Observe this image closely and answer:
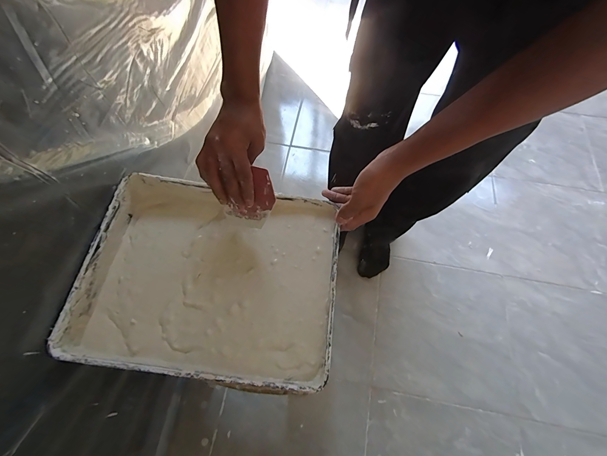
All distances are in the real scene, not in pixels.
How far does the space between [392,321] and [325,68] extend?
4.885 ft

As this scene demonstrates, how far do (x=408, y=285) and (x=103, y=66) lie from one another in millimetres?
896

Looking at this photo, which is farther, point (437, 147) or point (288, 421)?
point (288, 421)

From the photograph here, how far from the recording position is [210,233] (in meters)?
0.461

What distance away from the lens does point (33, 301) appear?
327mm

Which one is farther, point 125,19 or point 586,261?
point 586,261

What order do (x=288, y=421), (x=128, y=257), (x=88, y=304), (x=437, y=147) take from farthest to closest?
(x=288, y=421), (x=128, y=257), (x=88, y=304), (x=437, y=147)

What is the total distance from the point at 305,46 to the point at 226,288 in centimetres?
171.2

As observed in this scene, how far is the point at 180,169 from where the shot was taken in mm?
625

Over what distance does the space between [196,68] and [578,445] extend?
4.401 ft

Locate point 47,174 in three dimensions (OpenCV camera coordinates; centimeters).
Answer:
(-28.5, -5.9, 31.5)

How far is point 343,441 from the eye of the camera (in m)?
0.741

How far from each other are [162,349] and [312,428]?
21.75 inches

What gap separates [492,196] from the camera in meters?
1.041

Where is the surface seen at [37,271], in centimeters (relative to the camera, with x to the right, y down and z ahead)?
(-30.9, 5.0, 32.9)

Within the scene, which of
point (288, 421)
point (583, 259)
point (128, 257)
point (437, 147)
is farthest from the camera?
point (583, 259)

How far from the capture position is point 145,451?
60.9cm

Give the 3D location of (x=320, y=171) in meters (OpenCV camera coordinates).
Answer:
(0.067, -0.220, 1.098)

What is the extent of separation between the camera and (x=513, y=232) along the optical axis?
98.6 centimetres

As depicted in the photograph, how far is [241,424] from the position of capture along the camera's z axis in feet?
2.501

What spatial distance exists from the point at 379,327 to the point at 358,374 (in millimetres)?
149

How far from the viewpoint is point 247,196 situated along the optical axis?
0.404 metres

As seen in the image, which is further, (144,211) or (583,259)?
(583,259)
